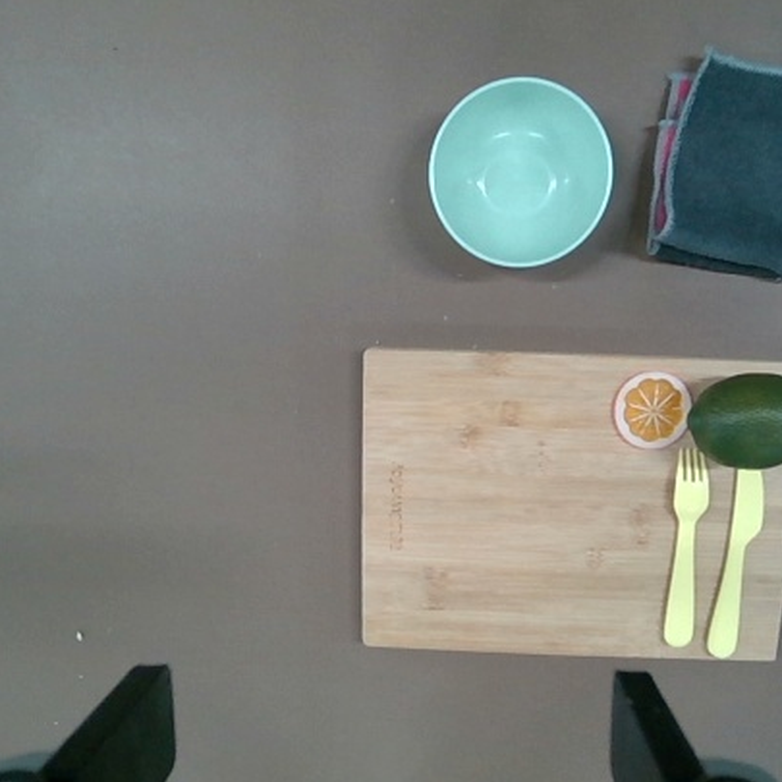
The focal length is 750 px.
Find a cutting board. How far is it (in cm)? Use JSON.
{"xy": [518, 528], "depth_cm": 57.1}
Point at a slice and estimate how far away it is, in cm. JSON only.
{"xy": [651, 404], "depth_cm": 54.5}
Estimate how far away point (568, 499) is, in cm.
56.5
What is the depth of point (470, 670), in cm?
60.9
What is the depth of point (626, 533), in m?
0.568
